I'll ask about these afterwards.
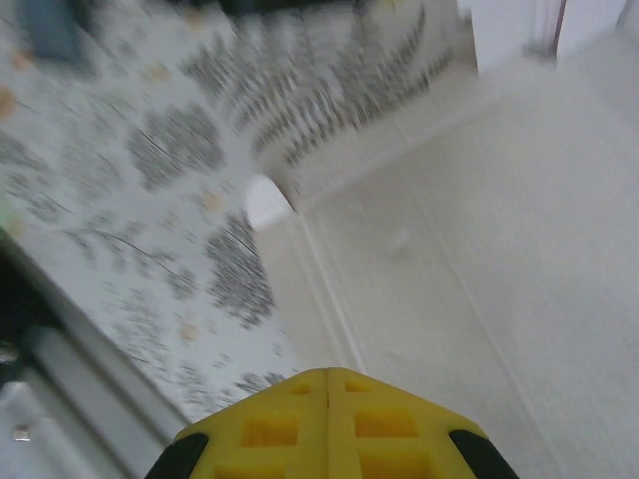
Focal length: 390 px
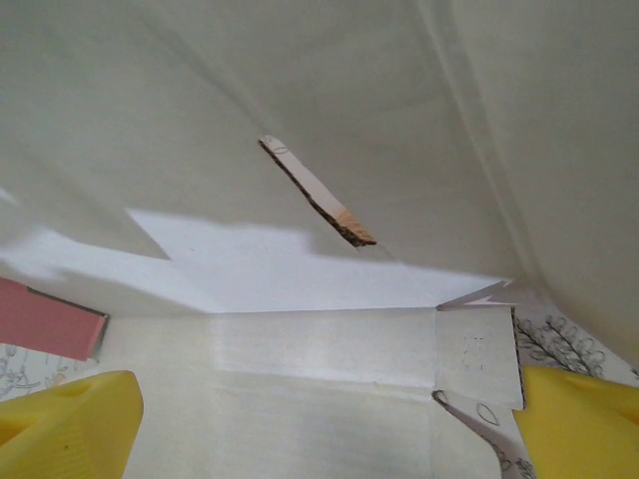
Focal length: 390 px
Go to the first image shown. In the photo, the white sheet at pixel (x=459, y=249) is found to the right of the gripper.
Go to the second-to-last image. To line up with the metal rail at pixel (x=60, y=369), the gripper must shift left.
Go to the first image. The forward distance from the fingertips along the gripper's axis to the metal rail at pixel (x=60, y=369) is 113 mm.
